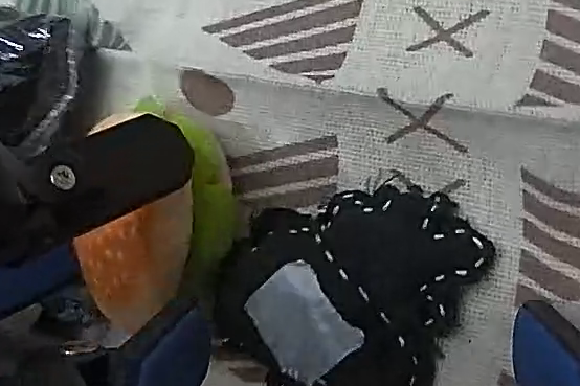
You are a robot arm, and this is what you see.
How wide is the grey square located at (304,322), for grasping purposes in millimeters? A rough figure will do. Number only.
23
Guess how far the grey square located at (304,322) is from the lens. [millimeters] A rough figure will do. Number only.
162
